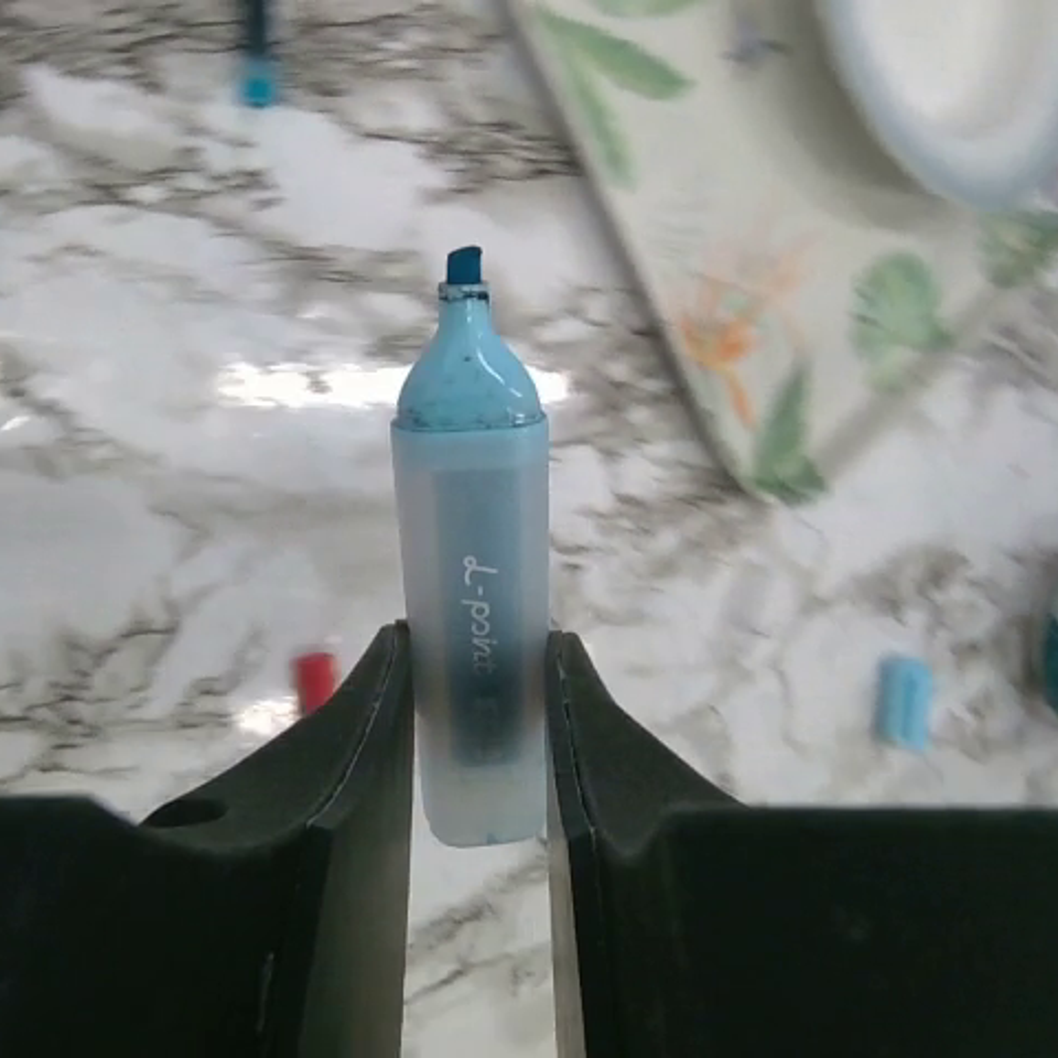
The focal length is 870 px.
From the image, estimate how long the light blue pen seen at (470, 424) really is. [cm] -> 9.9
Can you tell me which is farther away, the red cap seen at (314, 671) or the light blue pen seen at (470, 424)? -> red cap
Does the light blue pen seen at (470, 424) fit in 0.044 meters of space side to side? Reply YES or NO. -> YES
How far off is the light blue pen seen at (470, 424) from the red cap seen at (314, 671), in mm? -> 177
